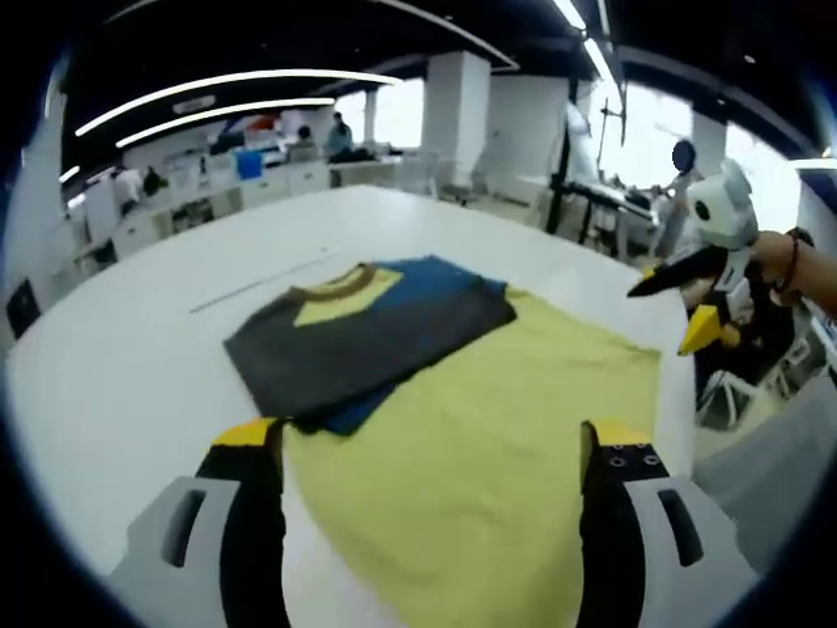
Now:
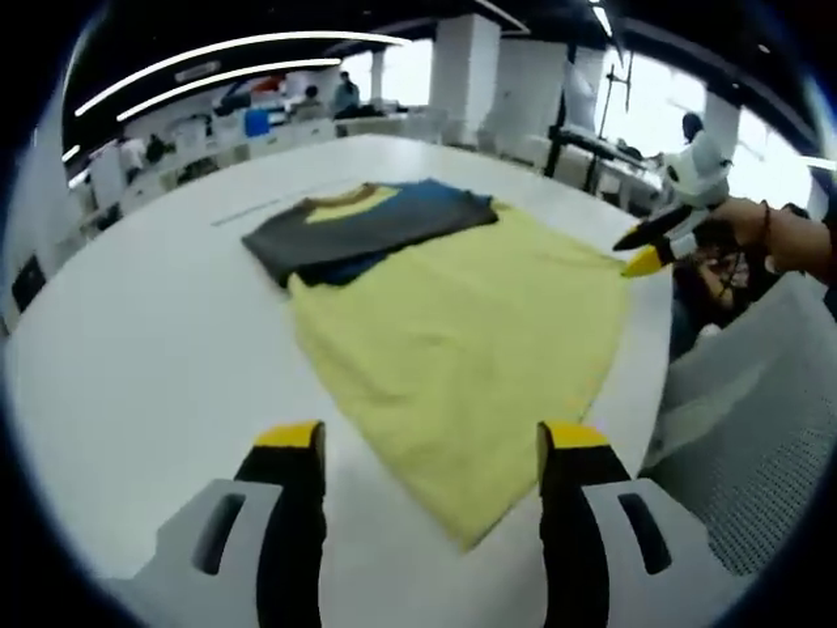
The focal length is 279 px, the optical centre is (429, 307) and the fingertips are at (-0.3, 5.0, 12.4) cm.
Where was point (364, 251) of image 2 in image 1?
[366, 385]
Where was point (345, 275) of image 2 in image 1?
[348, 420]
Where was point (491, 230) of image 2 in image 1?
[511, 332]
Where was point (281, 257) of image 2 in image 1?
[269, 385]
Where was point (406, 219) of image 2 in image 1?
[412, 326]
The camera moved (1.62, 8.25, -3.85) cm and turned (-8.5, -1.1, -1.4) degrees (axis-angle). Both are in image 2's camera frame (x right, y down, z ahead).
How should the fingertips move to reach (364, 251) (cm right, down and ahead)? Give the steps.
Same point in image 1: (366, 385)
Lens distortion: small
Without the rotation = (366, 385) rotated by (8.5, 1.1, 1.4) degrees = (372, 340)
Parallax in y = 340 - 251 = 89 px
Pixels from centre = 340 - 307 = 33 px
Depth = (focal length · move down - pixels from centre · move ahead) / parallax = (279 · 8.25 - 33 · (-3.85)) / 89 = (2301.75 - (-127.05)) / 89 = 2428.8 / 89 = 27.3 cm
Right of the camera ≈ -6.6 cm
Down from the camera ≈ -5.6 cm
From the fingertips = (right, down, depth) - fingertips = (-6.6, -5.6, 27.3) - (-0.3, 5.0, 12.4) = (-6.3, -10.6, 14.9) cm
Would closing now pinch that exact spot? no
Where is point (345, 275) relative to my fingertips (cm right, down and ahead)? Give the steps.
Same point in image 1: (348, 420)
Lens distortion: too large to triangulate
Estimated depth ≈ 23.6 cm
Right of the camera ≈ -7.3 cm
Down from the camera ≈ -2.8 cm
From the fingertips = (right, down, depth) - fingertips = (-7.3, -2.8, 23.6) - (-0.3, 5.0, 12.4) = (-7.0, -7.8, 11.2) cm
Would closing now pinch that exact spot? no
